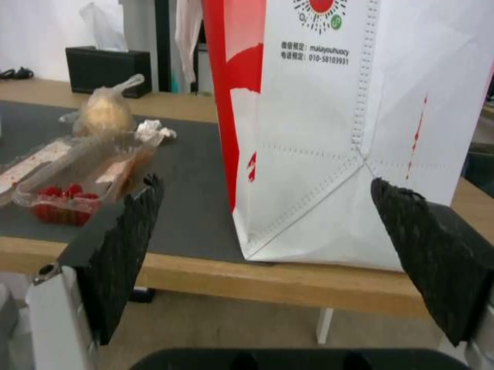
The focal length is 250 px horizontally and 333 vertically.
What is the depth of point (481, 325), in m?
0.07
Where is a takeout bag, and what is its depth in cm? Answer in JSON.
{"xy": [350, 133], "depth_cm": 22.2}
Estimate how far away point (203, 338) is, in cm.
109.1
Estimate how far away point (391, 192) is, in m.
0.11
